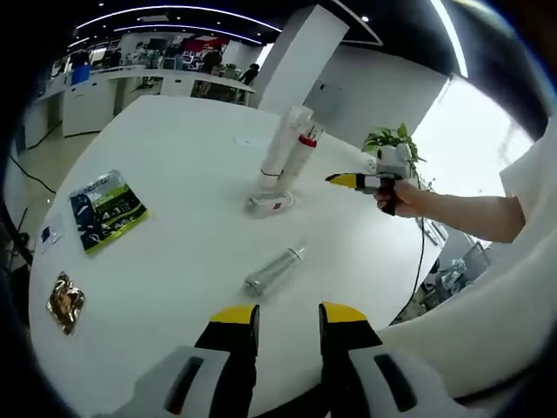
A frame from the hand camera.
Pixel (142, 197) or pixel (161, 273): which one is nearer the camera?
pixel (161, 273)
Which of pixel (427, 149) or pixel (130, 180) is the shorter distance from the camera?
pixel (130, 180)
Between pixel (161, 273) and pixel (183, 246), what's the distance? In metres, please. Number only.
0.049
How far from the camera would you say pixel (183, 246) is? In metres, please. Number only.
0.213
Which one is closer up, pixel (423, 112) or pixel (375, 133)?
pixel (375, 133)
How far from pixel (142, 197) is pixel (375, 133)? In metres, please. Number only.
1.219
